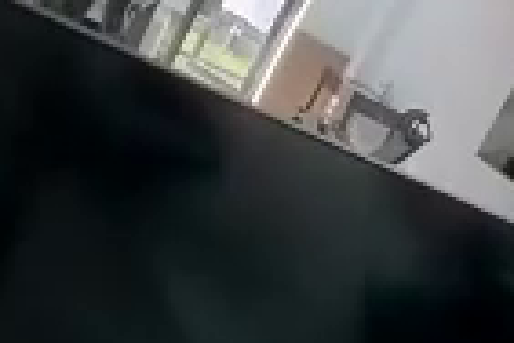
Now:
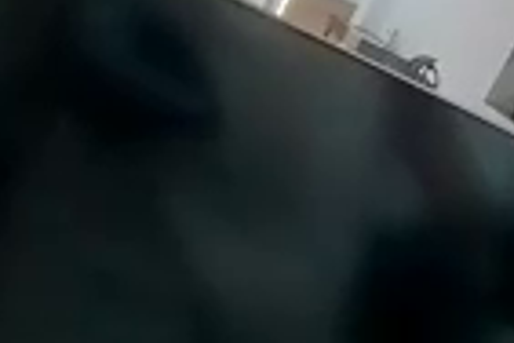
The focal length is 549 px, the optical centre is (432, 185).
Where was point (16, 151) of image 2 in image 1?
[14, 214]
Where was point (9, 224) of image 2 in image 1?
[5, 285]
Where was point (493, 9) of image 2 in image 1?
[485, 63]
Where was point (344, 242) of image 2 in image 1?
[338, 307]
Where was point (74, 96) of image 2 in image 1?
[73, 161]
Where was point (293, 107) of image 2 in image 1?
[289, 174]
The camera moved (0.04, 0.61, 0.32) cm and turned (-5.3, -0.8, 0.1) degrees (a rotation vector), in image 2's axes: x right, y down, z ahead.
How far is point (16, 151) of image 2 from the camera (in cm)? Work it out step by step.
In image 1: (14, 214)
Lens distortion: too large to triangulate
Depth by eye: about 15.4 cm
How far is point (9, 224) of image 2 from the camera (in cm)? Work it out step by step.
In image 1: (5, 285)
Lens distortion: too large to triangulate
Depth by eye: about 15.8 cm
